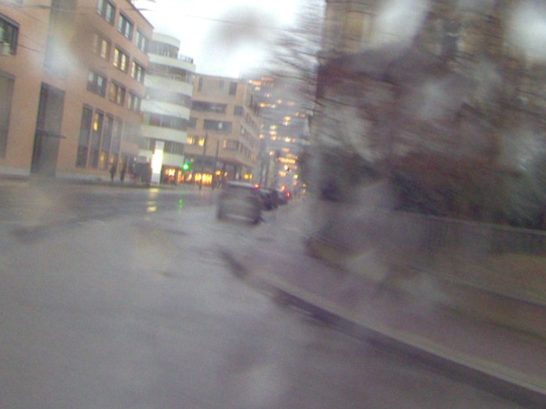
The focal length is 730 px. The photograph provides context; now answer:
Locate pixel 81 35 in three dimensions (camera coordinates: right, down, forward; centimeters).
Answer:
(-1696, -1437, 6397)

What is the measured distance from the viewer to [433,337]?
8.50 metres

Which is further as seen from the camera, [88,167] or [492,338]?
[88,167]

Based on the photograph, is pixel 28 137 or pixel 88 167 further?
pixel 88 167

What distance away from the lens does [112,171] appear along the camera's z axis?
3120 inches

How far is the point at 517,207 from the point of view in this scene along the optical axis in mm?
33773

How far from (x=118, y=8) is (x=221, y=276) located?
66709mm

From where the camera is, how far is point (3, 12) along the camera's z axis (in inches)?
1881

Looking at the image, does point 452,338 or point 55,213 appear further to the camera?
point 55,213

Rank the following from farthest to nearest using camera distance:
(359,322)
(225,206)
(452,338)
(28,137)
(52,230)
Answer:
(28,137), (225,206), (52,230), (359,322), (452,338)

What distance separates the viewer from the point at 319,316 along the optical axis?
9.62 m

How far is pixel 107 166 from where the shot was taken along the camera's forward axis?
7769cm

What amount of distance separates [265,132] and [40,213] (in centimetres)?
634

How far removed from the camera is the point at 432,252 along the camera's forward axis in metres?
11.3

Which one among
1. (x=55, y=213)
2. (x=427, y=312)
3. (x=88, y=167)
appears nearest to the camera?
(x=427, y=312)

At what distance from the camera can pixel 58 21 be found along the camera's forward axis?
62153 mm

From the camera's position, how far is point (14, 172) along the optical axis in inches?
2102

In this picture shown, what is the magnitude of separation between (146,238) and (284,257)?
3517 mm

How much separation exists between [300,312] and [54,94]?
56847 millimetres

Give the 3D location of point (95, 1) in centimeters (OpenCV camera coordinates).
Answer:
(-1638, -1792, 6644)

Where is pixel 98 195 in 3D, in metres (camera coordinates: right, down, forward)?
(-8.43, -0.44, 35.14)

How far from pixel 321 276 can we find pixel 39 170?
54.2 metres

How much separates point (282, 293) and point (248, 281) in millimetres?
1069
